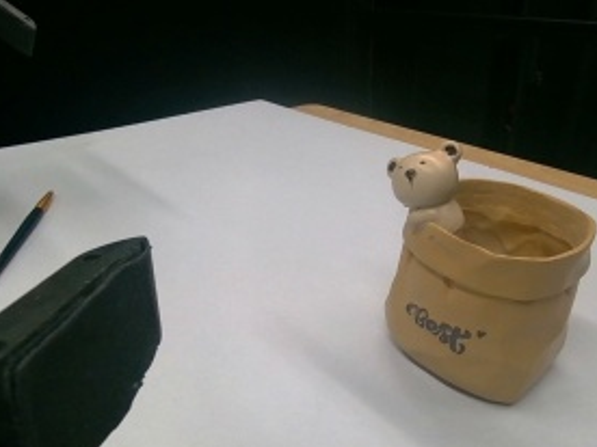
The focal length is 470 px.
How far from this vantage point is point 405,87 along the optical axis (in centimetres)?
157.4

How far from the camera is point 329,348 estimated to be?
0.774 ft

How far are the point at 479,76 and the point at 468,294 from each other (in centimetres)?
148.8

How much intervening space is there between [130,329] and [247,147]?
1.495ft

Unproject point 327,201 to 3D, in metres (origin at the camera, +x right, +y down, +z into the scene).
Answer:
(0.025, -0.018, 0.393)

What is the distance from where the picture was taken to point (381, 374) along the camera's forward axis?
0.218 meters

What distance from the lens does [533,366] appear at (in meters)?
0.187

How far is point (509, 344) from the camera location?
180mm

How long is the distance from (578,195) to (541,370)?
256mm

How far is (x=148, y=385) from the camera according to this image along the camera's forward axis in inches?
8.69

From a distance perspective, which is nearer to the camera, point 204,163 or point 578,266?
point 578,266

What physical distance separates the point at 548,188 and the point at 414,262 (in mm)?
271

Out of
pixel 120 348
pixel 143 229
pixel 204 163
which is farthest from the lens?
pixel 204 163

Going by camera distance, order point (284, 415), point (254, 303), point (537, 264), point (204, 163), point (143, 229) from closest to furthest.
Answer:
point (537, 264) < point (284, 415) < point (254, 303) < point (143, 229) < point (204, 163)

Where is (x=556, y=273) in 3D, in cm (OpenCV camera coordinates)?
(9.5, 1.8, 16.4)

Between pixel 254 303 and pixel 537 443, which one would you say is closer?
pixel 537 443

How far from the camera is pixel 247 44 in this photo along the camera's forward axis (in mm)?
1163

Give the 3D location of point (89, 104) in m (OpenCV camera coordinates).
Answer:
(-0.389, -0.224, 0.918)

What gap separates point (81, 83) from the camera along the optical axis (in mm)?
894

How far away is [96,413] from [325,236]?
275 mm

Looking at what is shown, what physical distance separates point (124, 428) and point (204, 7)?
102.0 centimetres

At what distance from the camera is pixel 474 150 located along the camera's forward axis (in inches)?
21.12
